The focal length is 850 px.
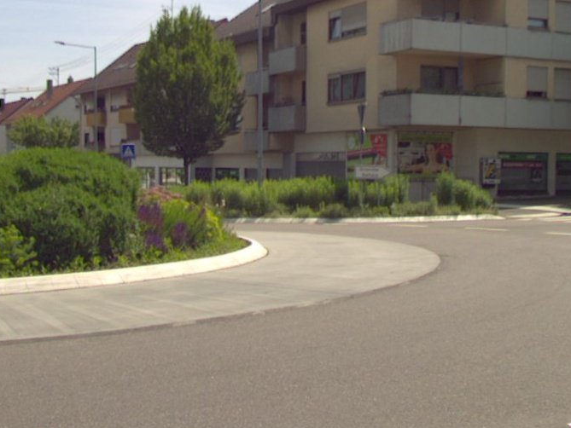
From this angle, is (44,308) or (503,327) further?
(44,308)

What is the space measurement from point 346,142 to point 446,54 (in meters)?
6.22

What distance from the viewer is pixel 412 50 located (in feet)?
110

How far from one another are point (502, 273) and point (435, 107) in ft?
71.0

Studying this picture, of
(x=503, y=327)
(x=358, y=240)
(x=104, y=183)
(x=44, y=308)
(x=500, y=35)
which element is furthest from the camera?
(x=500, y=35)

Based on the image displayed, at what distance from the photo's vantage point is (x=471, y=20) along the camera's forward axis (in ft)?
120

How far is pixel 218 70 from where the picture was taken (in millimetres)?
39788

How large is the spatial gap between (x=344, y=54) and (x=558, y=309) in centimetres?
2949

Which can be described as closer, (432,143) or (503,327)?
(503,327)

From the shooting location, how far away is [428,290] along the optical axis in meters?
10.7

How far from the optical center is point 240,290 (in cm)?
1048

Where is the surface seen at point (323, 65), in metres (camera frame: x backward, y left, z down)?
(-39.17, -1.68, -6.62)

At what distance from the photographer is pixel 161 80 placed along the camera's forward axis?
38866 mm

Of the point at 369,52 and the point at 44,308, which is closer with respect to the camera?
the point at 44,308

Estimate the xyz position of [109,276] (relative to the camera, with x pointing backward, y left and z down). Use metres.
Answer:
(-11.21, 2.35, 0.81)

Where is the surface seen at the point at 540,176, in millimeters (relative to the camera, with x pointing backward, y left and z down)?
(-38855, -11020, -1618)

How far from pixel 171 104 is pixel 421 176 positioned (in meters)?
11.5

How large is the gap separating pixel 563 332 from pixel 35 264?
6678 mm

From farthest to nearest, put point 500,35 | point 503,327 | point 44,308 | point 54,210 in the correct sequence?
point 500,35, point 54,210, point 44,308, point 503,327

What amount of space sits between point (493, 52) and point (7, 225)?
1065 inches

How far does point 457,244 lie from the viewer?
1816 cm

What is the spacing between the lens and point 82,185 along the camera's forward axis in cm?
1261

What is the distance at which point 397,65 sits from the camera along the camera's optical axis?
3480cm
